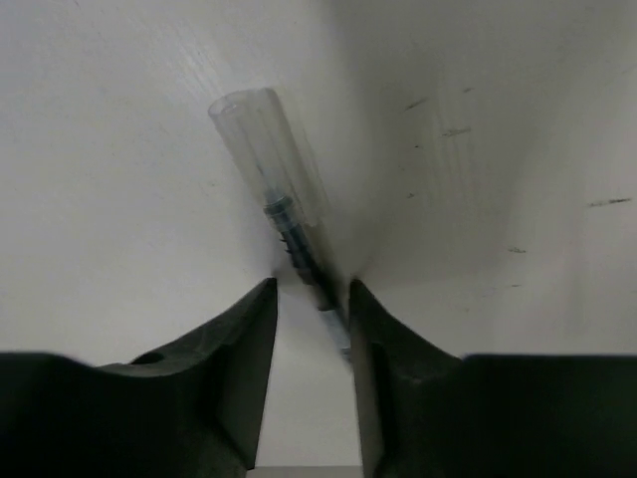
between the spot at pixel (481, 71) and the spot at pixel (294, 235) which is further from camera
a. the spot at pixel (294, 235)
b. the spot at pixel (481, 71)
a
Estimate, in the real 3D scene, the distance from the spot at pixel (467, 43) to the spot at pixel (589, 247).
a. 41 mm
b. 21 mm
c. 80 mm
c
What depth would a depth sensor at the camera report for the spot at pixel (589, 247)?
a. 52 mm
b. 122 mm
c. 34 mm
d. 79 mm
b
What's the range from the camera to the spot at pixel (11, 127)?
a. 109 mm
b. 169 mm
a
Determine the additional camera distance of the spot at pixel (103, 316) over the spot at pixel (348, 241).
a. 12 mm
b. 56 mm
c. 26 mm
b
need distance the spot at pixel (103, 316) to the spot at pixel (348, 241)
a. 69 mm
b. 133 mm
b
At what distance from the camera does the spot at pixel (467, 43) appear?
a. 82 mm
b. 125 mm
a
